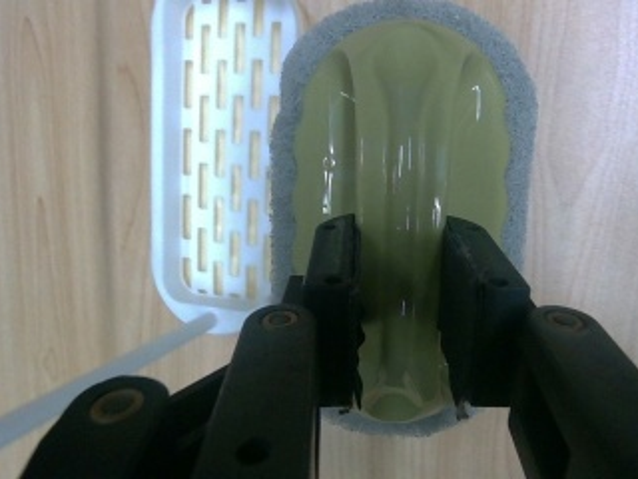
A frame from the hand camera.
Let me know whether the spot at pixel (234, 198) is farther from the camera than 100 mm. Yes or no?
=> yes
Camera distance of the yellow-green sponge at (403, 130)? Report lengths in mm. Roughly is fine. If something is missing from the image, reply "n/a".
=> It's about 95 mm away.
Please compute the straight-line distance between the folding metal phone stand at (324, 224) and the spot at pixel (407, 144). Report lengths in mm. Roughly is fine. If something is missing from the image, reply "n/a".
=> n/a
